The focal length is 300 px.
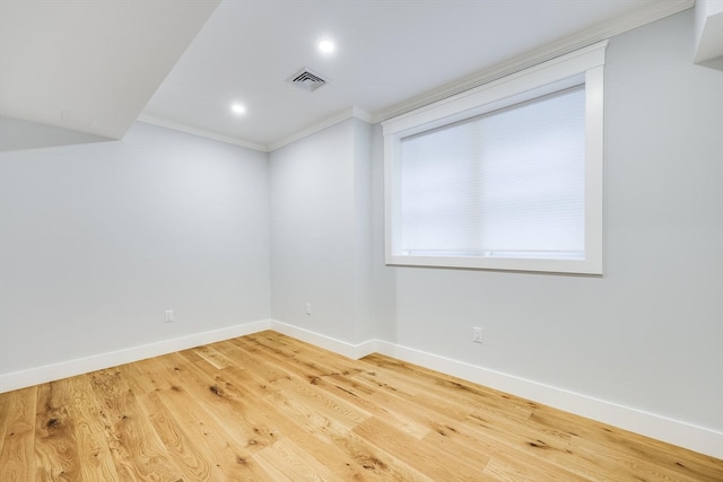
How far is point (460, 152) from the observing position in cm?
265

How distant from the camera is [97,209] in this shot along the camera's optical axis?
2732mm

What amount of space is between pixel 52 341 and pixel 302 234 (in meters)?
2.31

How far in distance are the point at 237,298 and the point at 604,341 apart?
3517 mm

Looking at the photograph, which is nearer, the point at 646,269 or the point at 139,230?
the point at 646,269

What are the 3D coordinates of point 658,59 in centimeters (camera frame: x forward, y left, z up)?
(170, -167, 102)

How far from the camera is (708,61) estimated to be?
5.16 feet

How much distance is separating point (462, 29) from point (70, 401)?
11.9 feet

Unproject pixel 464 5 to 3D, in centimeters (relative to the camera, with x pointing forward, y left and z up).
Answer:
(166, -57, 129)

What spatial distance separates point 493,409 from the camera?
2012 mm

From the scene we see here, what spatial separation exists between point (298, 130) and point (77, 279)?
250 centimetres

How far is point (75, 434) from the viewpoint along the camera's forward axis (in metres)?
1.78

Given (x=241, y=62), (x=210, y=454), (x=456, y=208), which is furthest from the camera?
(x=456, y=208)

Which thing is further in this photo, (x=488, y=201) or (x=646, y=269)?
(x=488, y=201)

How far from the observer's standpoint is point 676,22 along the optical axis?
1653 mm

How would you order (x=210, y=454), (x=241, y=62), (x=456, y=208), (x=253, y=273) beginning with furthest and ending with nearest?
(x=253, y=273), (x=456, y=208), (x=241, y=62), (x=210, y=454)

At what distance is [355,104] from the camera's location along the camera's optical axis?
9.32ft

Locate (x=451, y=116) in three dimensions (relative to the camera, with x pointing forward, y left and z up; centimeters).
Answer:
(257, -76, 105)

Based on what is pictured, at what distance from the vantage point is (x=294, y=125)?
10.9 ft

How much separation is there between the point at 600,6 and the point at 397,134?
1.64m

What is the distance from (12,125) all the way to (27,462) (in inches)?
94.2

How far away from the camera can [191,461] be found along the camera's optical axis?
1544 mm

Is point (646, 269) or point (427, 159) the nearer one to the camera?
point (646, 269)
